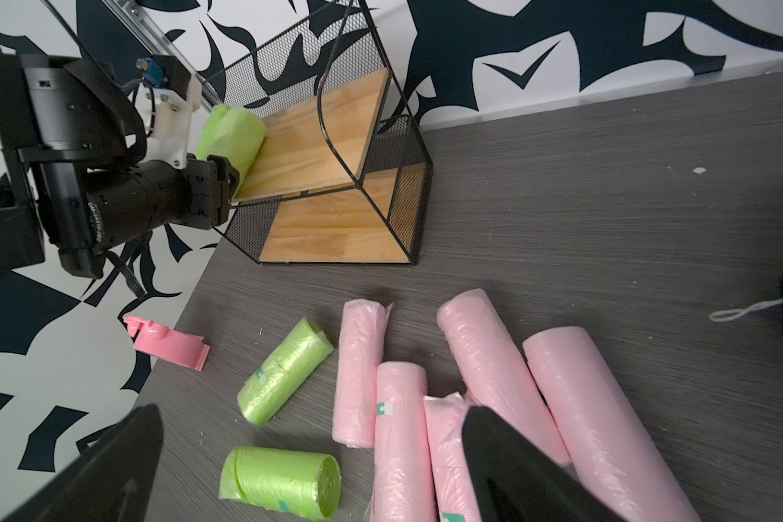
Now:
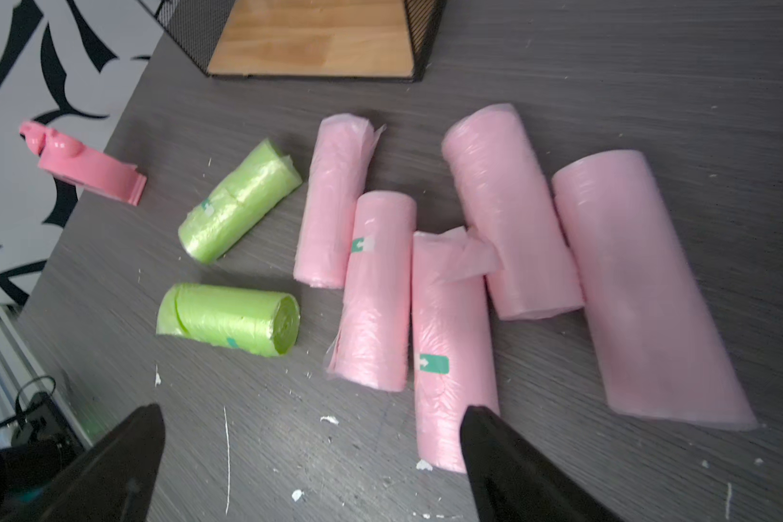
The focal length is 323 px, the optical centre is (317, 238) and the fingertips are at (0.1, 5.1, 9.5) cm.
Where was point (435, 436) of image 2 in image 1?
out of view
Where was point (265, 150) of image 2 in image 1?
[304, 327]
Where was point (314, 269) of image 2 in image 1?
[348, 431]
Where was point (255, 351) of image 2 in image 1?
[303, 514]
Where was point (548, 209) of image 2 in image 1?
[525, 373]
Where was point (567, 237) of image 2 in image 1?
[544, 398]
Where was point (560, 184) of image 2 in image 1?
[529, 352]
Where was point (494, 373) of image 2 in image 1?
out of view
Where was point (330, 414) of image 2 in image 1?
out of view
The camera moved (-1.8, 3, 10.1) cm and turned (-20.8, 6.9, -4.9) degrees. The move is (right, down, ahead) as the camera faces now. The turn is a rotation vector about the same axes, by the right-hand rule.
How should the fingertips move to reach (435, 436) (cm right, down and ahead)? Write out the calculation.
In image 1: out of view, so can't triangulate
Depth ≈ 19.5 cm
Right of the camera ≈ 7.1 cm
Down from the camera ≈ 11.2 cm
From the fingertips = (right, down, depth) - fingertips = (7.1, 11.2, 19.5) - (0.1, 5.1, 9.5) = (7.0, 6.1, 10.0) cm
Would the fingertips close on that exact spot? no
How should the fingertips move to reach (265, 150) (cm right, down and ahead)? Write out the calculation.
In image 1: (304, 327)
Lens distortion: small, but non-square pixels can throw off triangulation
Depth ≈ 31.1 cm
Right of the camera ≈ -5.0 cm
Down from the camera ≈ -7.9 cm
From the fingertips = (right, down, depth) - fingertips = (-5.0, -7.9, 31.1) - (0.1, 5.1, 9.5) = (-5.1, -13.0, 21.6) cm
Would the fingertips close on that exact spot? no
